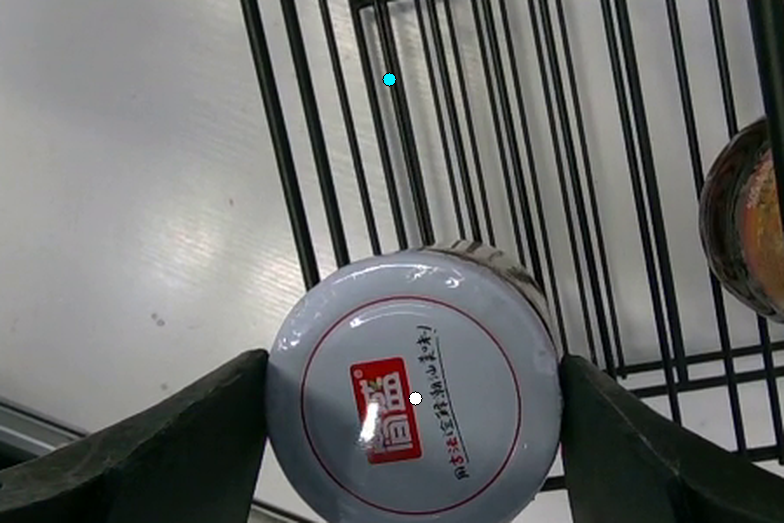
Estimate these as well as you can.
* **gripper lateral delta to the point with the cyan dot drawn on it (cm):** 2.1 to the left
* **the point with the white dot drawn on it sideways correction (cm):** 0.1 to the right
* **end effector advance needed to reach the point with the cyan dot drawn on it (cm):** 22.3
